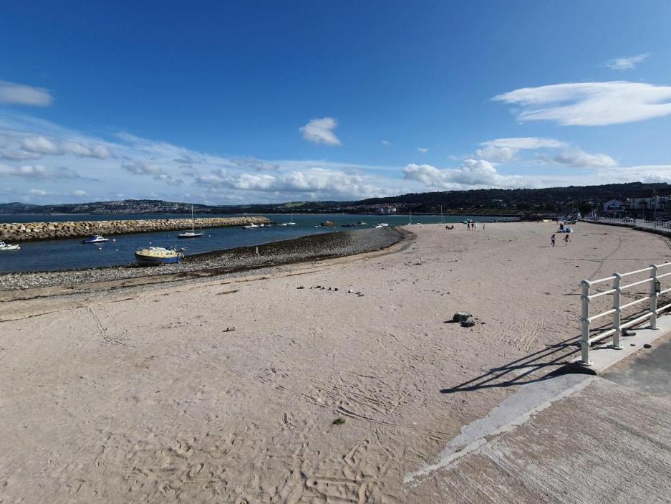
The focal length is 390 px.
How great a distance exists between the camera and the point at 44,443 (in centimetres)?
527

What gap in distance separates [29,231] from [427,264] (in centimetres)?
6636

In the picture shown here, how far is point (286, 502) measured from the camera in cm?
372

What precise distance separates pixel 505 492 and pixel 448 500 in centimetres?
50

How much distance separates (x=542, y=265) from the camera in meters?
18.9

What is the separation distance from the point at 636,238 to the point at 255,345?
38049mm

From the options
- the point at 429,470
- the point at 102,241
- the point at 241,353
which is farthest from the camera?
the point at 102,241

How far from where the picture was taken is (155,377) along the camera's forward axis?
710cm

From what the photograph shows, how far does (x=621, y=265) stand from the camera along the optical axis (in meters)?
18.5

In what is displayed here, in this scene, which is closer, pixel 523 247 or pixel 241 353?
pixel 241 353

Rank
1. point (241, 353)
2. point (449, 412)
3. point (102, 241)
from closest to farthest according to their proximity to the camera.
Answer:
1. point (449, 412)
2. point (241, 353)
3. point (102, 241)

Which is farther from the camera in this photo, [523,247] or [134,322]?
[523,247]

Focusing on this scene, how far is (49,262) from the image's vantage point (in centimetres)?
3580

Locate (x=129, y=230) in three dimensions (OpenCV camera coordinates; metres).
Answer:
(-39.72, -4.27, 79.61)

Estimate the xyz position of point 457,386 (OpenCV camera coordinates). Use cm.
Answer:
(177, 193, 569)

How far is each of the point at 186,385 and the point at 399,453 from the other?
3.90 m

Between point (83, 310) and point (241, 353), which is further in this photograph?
point (83, 310)

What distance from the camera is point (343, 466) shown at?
162 inches

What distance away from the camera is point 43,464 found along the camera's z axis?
15.7ft

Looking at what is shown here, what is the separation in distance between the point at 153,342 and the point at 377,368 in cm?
540

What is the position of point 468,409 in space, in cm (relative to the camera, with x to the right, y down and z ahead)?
(167, 196, 492)

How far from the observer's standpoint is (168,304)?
45.1 feet

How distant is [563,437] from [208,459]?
3746 millimetres
